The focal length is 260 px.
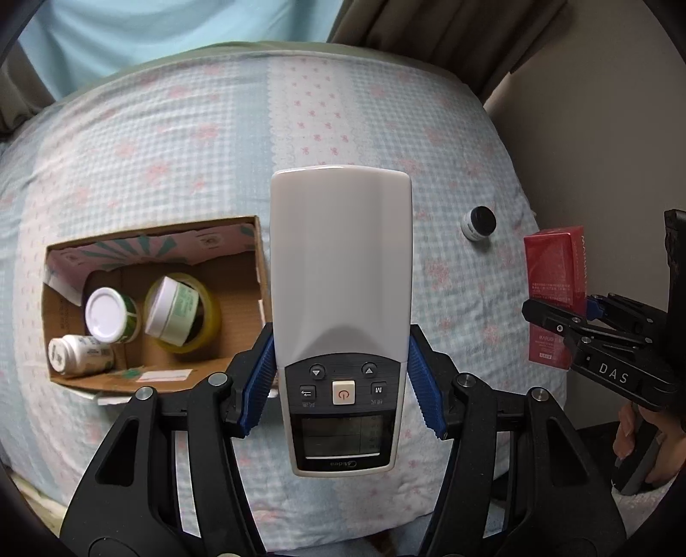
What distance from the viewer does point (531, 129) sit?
1.930 ft

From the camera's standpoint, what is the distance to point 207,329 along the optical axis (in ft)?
0.889

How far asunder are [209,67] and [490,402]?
66.1 centimetres

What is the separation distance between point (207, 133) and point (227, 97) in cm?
10.0

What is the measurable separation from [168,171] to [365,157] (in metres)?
0.331

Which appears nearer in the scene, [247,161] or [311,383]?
[311,383]

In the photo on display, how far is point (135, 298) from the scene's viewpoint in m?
0.282

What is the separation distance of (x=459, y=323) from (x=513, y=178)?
397mm

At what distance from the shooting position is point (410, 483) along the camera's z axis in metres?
0.296

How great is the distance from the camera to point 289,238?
0.095 m

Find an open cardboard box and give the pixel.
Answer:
[253,240]

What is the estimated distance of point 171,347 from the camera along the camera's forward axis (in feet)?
0.827

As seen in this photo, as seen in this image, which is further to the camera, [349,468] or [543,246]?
[543,246]

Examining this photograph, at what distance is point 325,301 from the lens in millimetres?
96

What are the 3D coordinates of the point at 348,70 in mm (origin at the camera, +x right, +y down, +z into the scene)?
(13, -435, 482)

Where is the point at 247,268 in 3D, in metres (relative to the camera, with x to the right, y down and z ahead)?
(-0.125, 0.008, 0.332)

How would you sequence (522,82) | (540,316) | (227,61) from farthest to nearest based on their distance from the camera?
(522,82)
(227,61)
(540,316)

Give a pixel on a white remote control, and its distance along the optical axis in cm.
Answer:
(341, 274), 9.7 cm

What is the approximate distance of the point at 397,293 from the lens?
9.9 cm
